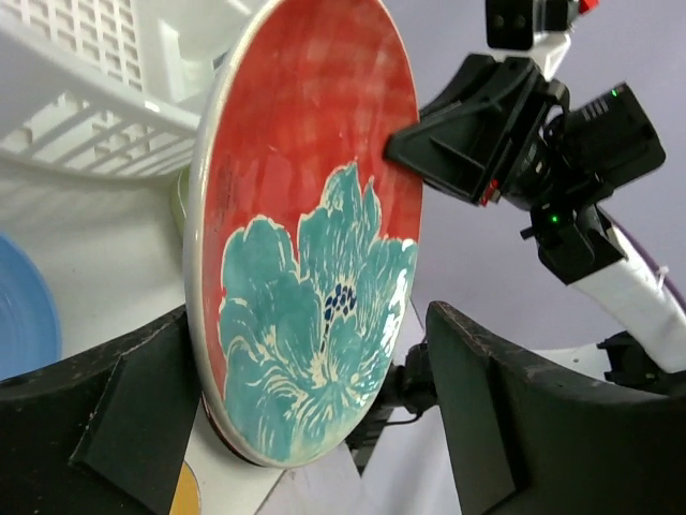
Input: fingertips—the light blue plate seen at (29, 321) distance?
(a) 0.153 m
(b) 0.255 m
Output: b
